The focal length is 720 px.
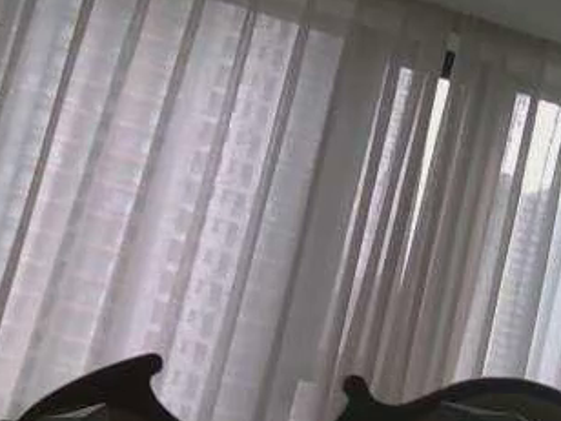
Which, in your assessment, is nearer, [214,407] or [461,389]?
[461,389]

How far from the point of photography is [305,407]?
2488 mm

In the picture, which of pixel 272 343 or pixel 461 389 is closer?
pixel 461 389

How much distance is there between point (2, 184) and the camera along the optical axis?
240.1 centimetres

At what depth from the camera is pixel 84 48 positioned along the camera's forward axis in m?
2.510

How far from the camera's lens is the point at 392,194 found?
8.712ft

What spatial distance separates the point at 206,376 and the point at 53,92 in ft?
3.664

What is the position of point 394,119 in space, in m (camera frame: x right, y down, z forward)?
(0.414, -0.332, 2.695)

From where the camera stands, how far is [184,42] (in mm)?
2578

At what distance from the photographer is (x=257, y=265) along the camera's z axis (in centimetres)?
252.0

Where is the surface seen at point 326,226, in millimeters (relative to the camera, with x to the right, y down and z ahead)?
(163, 61, 2589)

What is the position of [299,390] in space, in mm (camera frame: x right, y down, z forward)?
(65, 632, 2492)

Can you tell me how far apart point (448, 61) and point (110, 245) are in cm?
144.1

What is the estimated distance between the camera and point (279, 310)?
251.4cm

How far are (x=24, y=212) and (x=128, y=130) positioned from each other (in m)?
0.453

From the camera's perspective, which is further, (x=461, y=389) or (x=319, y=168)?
(x=319, y=168)

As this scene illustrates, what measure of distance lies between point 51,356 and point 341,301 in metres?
1.020

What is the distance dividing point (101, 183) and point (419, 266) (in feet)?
3.872

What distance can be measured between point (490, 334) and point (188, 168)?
1.259 metres

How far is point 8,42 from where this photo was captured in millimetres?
2471

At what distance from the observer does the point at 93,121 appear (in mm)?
2482
